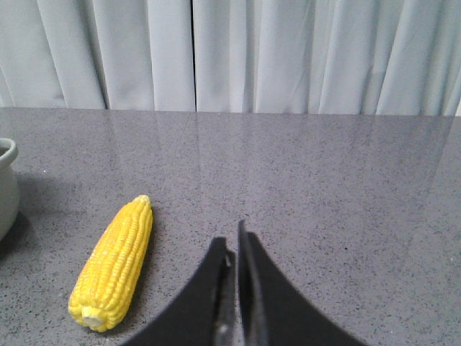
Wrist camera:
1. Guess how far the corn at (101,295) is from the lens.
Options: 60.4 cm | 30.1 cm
30.1 cm
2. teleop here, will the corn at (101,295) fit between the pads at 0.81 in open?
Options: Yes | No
No
